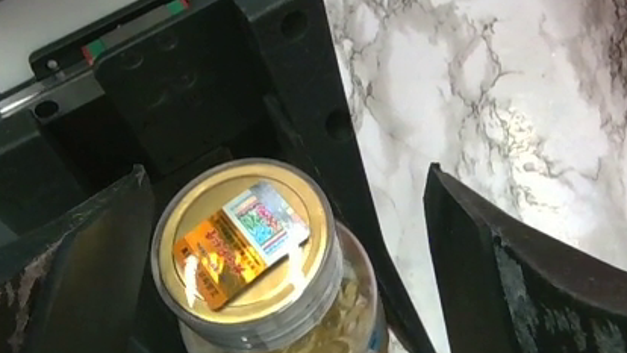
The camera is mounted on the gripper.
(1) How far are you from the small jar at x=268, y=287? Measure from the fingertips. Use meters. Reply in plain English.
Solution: The gap from the gripper tips to the small jar at x=268, y=287 is around 0.036 meters.
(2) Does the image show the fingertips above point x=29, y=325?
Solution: Yes.
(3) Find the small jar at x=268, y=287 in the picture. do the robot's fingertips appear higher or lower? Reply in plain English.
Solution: In the picture, the robot's fingertips appear higher than the small jar at x=268, y=287.
